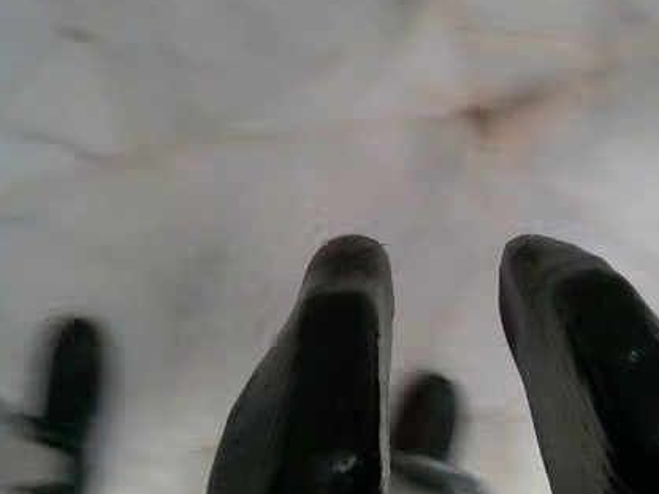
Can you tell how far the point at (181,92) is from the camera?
742 mm.
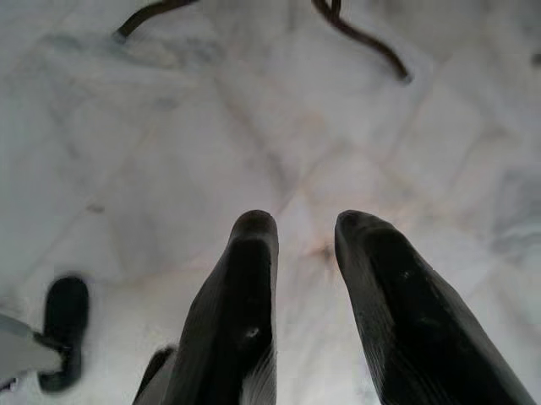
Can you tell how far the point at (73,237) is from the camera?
644 mm.
